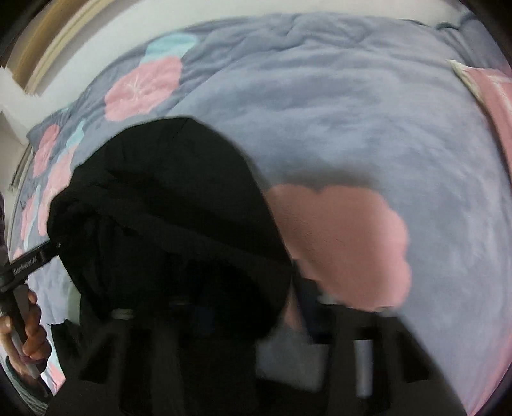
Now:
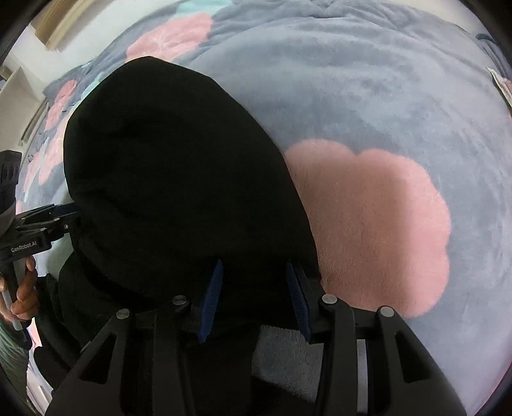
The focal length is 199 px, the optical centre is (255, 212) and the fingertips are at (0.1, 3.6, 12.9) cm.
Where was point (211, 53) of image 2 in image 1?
[184, 104]
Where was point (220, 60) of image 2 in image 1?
[194, 111]
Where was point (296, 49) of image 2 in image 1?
[260, 94]
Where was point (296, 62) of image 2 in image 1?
[261, 109]
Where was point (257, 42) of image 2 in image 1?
[225, 90]
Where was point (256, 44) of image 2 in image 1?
[224, 93]
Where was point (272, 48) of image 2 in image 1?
[239, 96]
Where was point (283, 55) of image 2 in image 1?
[249, 103]
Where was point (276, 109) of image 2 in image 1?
[248, 160]
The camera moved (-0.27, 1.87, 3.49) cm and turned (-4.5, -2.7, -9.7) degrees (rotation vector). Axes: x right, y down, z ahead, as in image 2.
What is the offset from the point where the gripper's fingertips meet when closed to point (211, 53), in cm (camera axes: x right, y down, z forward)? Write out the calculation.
In image 1: (184, 104)
Lens distortion: too large to triangulate
Depth by eye ≈ 17.2 cm
Right of the camera ≈ -5.2 cm
Down from the camera ≈ -18.5 cm
Offset = (right, down, depth) − fingertips = (-5.2, -18.5, 17.2) − (0.1, 3.6, 12.9) = (-5.3, -22.1, 4.3) cm
Between the fingers? no
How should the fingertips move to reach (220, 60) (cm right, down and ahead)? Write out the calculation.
In image 1: (194, 111)
Lens distortion: too large to triangulate
Depth by eye ≈ 16.7 cm
Right of the camera ≈ -3.8 cm
Down from the camera ≈ -16.6 cm
Offset = (right, down, depth) − fingertips = (-3.8, -16.6, 16.7) − (0.1, 3.6, 12.9) = (-3.9, -20.2, 3.8) cm
Between the fingers? no
